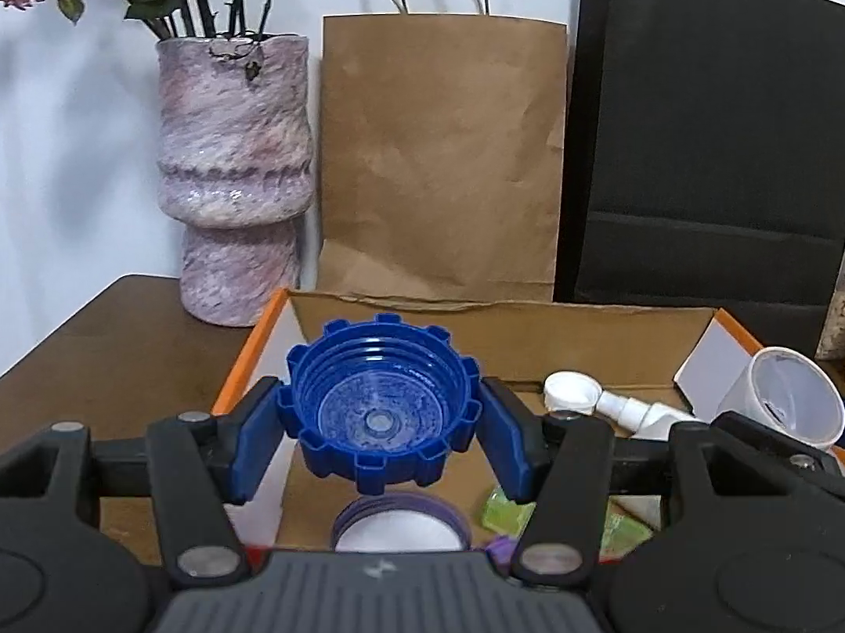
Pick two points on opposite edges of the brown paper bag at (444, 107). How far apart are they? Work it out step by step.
Actual size: about 21.0 cm
Endpoints: (321, 103), (563, 112)
Apparent size = sqrt((563 - 321)^2 + (112 - 103)^2) = 242 px
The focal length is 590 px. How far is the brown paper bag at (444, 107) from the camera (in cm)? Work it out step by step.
Depth = focal length * actual size / apparent size = 590 * 21.0 / 242 = 51.2 cm
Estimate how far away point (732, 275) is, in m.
0.430
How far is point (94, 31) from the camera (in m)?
0.546
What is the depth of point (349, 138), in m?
0.504
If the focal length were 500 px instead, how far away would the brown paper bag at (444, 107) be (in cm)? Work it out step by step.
Depth = focal length * actual size / apparent size = 500 * 21.0 / 242 = 43.4 cm
